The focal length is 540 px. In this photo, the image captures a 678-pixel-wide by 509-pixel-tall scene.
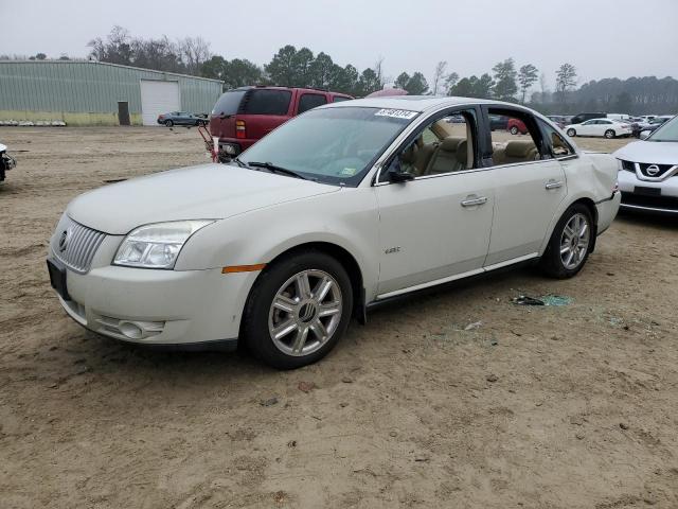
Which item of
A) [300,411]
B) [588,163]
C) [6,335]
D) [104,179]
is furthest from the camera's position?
[104,179]

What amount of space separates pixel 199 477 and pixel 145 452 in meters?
0.35

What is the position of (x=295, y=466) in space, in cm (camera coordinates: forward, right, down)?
(252, -20, 98)

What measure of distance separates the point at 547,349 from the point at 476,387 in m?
0.81

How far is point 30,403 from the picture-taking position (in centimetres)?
297

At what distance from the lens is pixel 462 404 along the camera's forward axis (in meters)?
3.05

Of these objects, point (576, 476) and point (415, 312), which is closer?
point (576, 476)

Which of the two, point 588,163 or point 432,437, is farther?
point 588,163

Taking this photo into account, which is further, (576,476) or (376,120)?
(376,120)

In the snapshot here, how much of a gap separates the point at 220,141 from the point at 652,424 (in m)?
9.03

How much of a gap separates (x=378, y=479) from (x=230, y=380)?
120 cm

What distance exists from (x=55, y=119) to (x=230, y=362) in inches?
1917

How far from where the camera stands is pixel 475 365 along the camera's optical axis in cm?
351

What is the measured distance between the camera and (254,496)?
2.31m

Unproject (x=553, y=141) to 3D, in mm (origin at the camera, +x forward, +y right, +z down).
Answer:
(4969, 1961, -1031)

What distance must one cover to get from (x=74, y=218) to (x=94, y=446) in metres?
1.39

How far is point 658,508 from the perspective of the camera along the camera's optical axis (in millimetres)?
2301

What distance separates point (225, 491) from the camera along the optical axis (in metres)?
2.34

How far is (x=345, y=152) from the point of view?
386 centimetres

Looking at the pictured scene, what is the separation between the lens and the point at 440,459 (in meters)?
2.58

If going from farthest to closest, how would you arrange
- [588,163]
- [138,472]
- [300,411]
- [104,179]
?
[104,179]
[588,163]
[300,411]
[138,472]

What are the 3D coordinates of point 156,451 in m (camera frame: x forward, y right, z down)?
(2.60, -0.87, 0.94)

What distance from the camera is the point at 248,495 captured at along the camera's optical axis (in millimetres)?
2318
